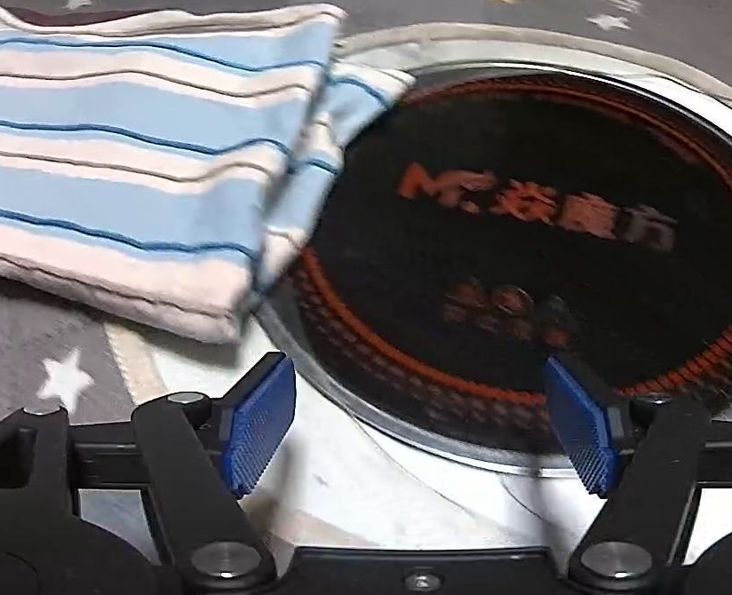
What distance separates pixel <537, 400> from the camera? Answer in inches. 7.9 in
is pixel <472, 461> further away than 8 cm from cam yes
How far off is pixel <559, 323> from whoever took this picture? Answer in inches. 8.7 in
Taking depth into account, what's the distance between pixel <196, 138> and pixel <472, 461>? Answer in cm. 17.3 cm
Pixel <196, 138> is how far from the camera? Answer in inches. 10.6 in
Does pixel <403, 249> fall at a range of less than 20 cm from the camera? no
